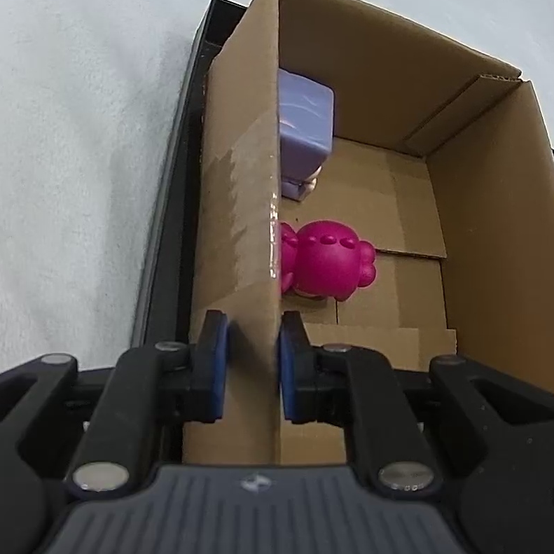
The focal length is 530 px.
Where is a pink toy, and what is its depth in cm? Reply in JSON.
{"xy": [325, 261], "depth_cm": 22.4}
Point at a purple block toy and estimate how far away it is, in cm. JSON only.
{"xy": [305, 103], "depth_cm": 23.9}
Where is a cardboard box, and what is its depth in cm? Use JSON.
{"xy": [442, 169], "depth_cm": 30.4}
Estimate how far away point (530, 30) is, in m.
0.512
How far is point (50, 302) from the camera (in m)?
0.211
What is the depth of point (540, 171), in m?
0.233
